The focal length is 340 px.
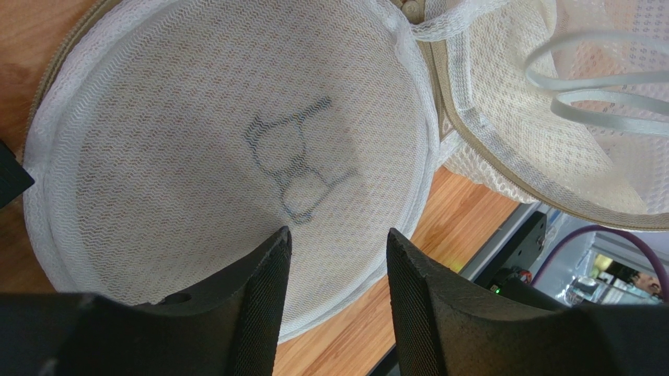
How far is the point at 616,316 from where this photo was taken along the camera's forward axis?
0.106 ft

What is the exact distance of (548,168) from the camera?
0.16 metres

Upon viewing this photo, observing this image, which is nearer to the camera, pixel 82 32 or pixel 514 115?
pixel 82 32

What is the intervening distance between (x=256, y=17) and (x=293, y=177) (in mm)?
59

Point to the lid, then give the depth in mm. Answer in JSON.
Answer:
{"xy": [196, 141], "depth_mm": 109}

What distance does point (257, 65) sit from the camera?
0.369 ft

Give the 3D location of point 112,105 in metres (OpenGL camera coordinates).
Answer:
(-0.062, 0.023, -0.091)

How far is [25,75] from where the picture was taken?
8.2cm

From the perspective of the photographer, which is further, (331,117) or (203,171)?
(331,117)

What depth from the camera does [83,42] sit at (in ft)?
0.27

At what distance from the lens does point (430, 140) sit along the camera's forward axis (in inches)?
6.64

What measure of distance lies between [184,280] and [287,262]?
38 mm

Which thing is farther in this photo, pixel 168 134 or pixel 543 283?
pixel 543 283

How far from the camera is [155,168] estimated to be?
10.5 centimetres

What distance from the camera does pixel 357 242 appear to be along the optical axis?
17.3cm

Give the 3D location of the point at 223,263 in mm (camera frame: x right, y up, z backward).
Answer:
(-45, -28, -133)

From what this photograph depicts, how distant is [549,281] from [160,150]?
571mm

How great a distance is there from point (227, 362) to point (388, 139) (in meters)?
0.12
